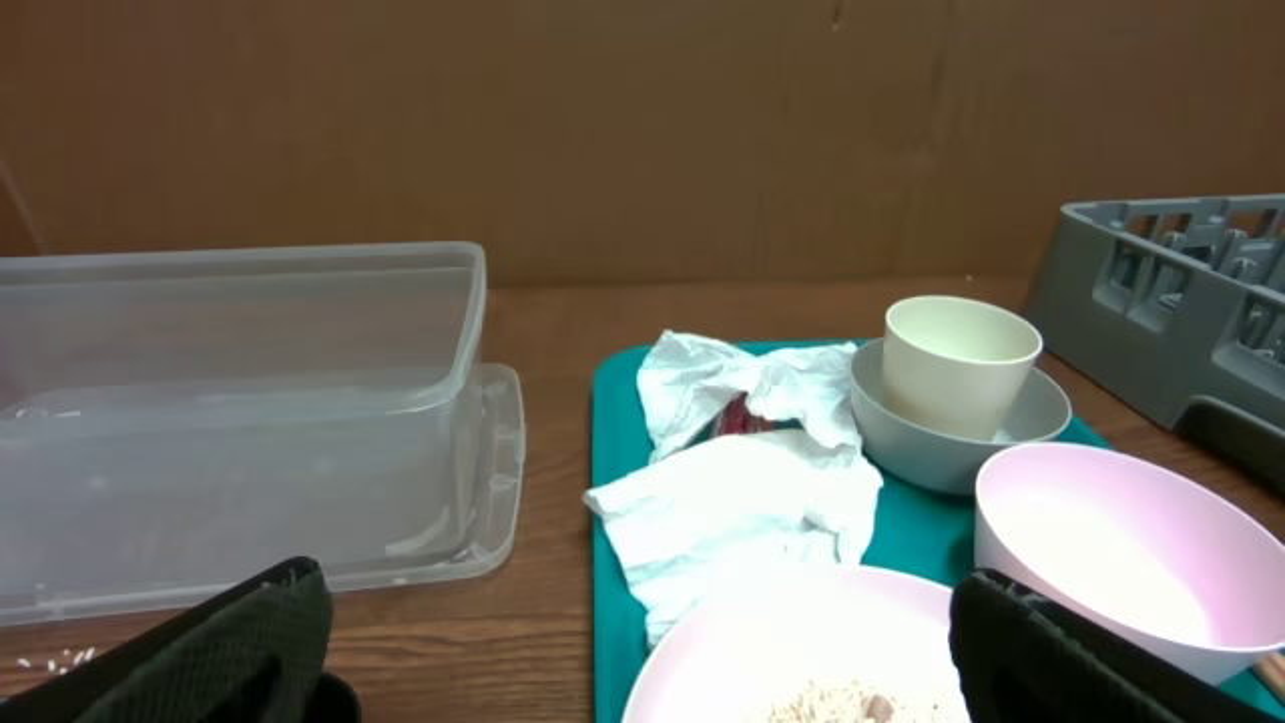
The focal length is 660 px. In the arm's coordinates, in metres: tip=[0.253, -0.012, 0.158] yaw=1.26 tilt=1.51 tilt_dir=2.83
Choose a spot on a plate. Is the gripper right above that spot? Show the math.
Plate: at (804, 643)
Where the gripper would land: below the image
Offset right in the image ≈ 0.071 m
Offset up in the image ≈ 0.114 m
Image right, in the arm's axes = (cos(yaw), sin(yaw)) = (cos(1.26), sin(1.26)) = (0.306, 0.952)
Image up, in the arm's axes = (-sin(yaw), cos(yaw)) = (-0.952, 0.306)
Move = offset right × image right + offset up × image up = 0.071 × (0.306, 0.952) + 0.114 × (-0.952, 0.306) = (-0.087, 0.102) m
Goal = tip + move = (0.253, -0.012) + (-0.087, 0.102) = (0.166, 0.090) m
Distance to move = √((-0.087)² + 0.102²) = 0.134 m
Lined up (within 0.02 m)? 0.134 ≥ 0.02, so no
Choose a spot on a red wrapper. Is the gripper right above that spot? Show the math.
Red wrapper: at (733, 420)
Where the gripper would land: below the image
Offset right in the image ≈ 0.057 m
Offset up in the image ≈ 0.258 m
Image right, in the arm's axes = (cos(yaw), sin(yaw)) = (cos(1.26), sin(1.26)) = (0.306, 0.952)
Image up, in the arm's axes = (-sin(yaw), cos(yaw)) = (-0.952, 0.306)
Move = offset right × image right + offset up × image up = 0.057 × (0.306, 0.952) + 0.258 × (-0.952, 0.306) = (-0.228, 0.133) m
Goal = tip + move = (0.253, -0.012) + (-0.228, 0.133) = (0.025, 0.121) m
Distance to move = √((-0.228)² + 0.133²) = 0.264 m
Lined up (within 0.02 m)? 0.264 ≥ 0.02, so no
